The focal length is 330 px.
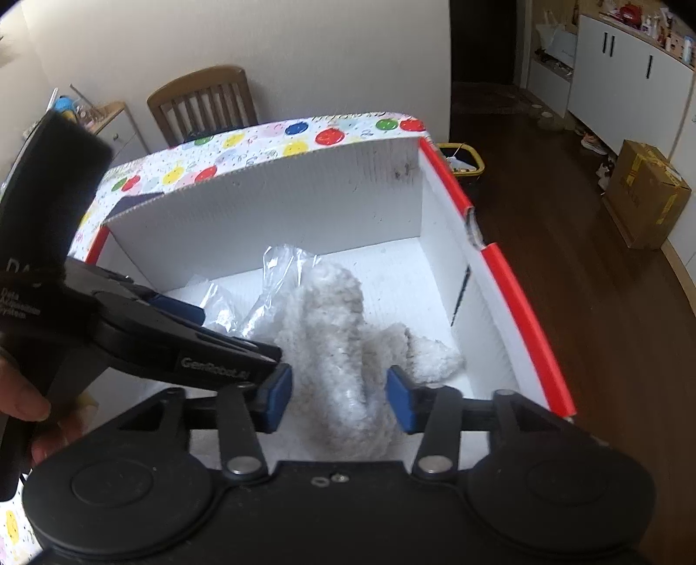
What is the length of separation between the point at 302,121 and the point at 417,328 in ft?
1.307

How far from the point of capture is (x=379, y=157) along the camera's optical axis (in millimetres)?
218

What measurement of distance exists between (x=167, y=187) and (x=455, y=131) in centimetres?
181.0

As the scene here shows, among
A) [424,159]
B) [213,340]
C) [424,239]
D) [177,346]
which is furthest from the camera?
[424,239]

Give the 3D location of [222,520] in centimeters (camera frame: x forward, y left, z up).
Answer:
(4.4, 2.1, -3.9)

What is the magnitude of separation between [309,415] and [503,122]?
2.297 meters

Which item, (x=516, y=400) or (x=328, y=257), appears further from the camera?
(x=328, y=257)

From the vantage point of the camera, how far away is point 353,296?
159 mm

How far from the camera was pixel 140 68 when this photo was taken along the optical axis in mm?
795

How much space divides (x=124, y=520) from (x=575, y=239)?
5.115 feet

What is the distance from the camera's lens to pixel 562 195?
4.265 ft

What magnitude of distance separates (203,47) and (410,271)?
3.682ft

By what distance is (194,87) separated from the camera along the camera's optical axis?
0.881 meters

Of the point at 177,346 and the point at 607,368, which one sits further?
the point at 607,368

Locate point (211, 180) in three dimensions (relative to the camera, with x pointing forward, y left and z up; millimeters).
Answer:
(213, 95, 84)

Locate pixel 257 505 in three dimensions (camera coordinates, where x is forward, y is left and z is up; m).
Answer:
(0.049, 0.015, -0.038)

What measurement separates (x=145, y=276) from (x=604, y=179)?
6.628ft

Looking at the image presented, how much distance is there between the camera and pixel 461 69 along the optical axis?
6.552 ft

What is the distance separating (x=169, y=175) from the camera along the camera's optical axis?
441mm

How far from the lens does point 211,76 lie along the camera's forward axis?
0.844 m

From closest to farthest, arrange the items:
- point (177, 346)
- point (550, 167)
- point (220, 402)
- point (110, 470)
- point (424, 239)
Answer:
point (110, 470) < point (220, 402) < point (177, 346) < point (424, 239) < point (550, 167)

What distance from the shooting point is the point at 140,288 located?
179mm

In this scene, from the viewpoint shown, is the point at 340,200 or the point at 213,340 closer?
the point at 213,340
